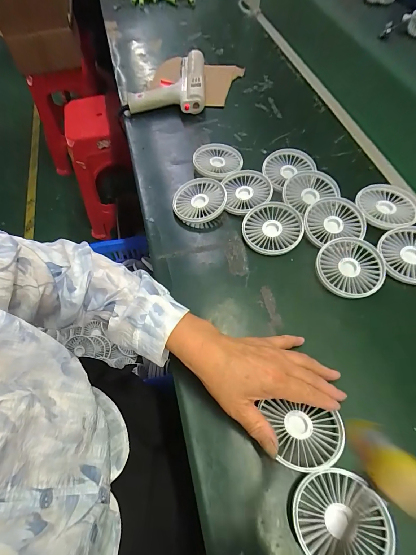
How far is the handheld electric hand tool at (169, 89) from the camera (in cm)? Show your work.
Edge pixels: (128, 97), (205, 96)
Real size across the line of sight ≈ 17.0 cm
Size in the image = sqrt((205 - 128)^2 + (97 - 96)^2) = 77 px
Focal length ≈ 280 px
Distance = focal length * real size / size in the image = 280 * 17.0 / 77 = 61.8 cm
